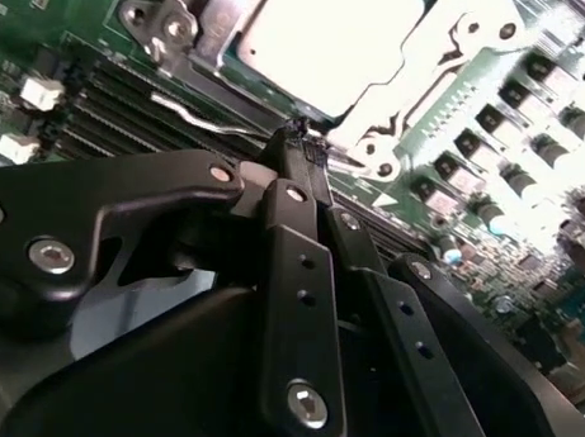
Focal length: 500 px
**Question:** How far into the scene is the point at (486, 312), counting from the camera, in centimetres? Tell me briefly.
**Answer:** 21.7 cm.

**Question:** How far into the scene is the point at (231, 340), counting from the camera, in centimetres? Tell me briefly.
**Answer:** 7.8 cm.

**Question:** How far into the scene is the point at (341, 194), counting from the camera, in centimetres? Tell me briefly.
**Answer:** 17.7 cm.

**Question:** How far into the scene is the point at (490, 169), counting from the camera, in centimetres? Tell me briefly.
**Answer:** 16.9 cm.

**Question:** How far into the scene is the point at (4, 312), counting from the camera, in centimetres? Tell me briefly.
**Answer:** 6.6 cm.

